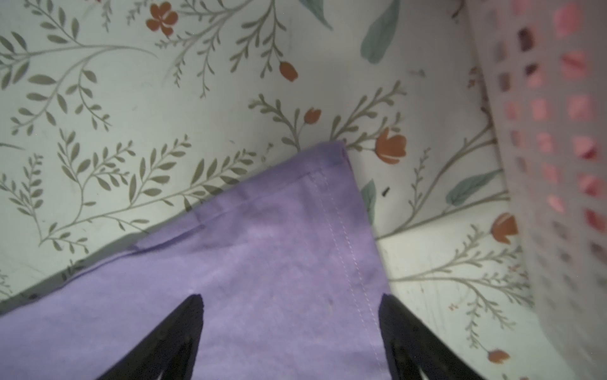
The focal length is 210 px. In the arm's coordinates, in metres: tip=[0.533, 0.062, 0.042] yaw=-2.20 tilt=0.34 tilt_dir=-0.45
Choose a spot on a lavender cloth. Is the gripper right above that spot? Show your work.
Lavender cloth: pixel (275, 251)
Going straight down, the gripper lands at: (294, 271)
Gap right in the picture ≈ -0.010 m
Gap up in the picture ≈ 0.012 m
Picture right, in the arm's axes = (cos(yaw), sin(yaw)) = (cos(-2.20), sin(-2.20)) = (-0.589, -0.808)
Picture up, in the arm's axes = (-sin(yaw), cos(yaw)) = (0.808, -0.589)
Move = gap right * picture right + gap up * picture up = -0.010 * (-0.589, -0.808) + 0.012 * (0.808, -0.589) = (0.016, 0.001) m
New position = tip + move = (0.533, 0.062) + (0.016, 0.001) = (0.549, 0.063) m
Length of the move = sqrt(0.016^2 + 0.001^2) = 0.016 m
Lined up (within 0.02 m)? 0.016 < 0.02, so yes
